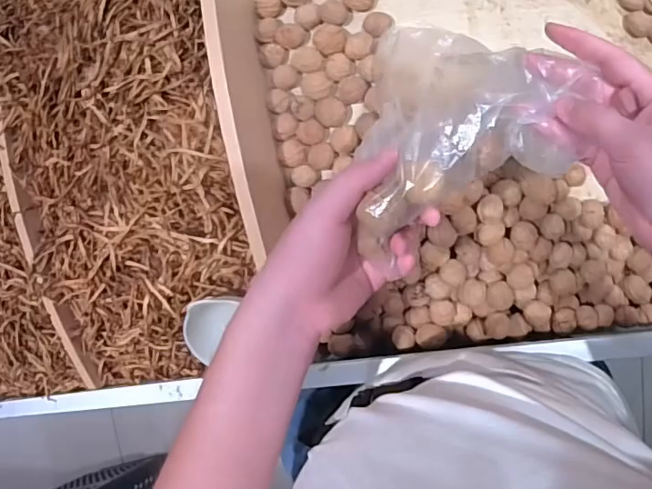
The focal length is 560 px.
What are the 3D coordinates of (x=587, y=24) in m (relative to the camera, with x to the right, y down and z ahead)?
(0.263, -0.254, 0.526)

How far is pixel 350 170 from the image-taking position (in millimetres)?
338

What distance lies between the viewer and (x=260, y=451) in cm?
36.7

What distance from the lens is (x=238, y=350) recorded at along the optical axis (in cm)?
36.0

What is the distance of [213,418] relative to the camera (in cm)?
35.6

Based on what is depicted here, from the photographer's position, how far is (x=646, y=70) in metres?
0.299

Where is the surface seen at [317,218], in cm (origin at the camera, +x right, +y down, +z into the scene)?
(-0.6, -1.6, 34.3)

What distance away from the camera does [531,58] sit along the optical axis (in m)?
0.344

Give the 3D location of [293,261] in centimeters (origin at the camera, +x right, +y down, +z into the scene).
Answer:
(-2.0, 1.0, 34.9)

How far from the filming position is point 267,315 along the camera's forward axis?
358 millimetres

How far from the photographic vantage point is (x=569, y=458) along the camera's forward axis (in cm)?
26.3

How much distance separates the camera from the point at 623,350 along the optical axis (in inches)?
20.27
